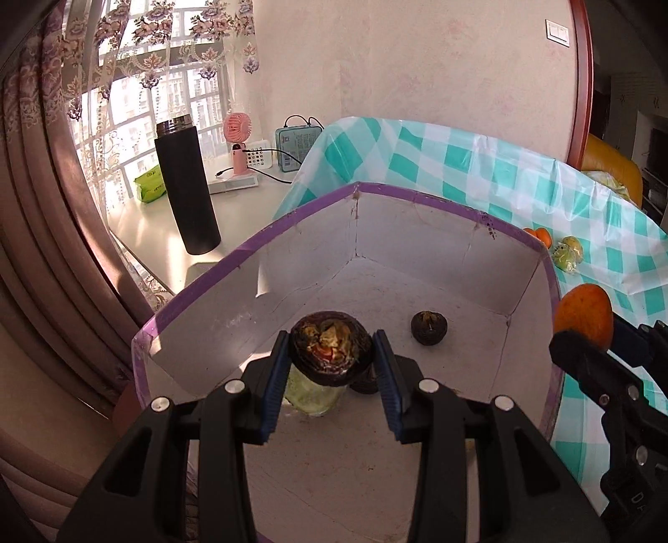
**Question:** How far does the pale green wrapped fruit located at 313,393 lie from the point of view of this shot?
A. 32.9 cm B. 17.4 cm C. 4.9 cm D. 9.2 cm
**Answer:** B. 17.4 cm

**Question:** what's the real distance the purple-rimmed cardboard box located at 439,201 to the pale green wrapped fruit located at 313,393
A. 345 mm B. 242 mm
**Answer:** B. 242 mm

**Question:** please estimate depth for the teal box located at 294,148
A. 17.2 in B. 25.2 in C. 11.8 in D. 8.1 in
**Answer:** B. 25.2 in

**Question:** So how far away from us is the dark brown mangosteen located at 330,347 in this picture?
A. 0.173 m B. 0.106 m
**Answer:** B. 0.106 m

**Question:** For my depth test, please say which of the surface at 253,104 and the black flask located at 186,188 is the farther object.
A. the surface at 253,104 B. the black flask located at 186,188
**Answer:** A. the surface at 253,104

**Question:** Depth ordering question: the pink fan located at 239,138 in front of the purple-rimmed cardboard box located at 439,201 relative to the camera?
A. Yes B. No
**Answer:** B. No

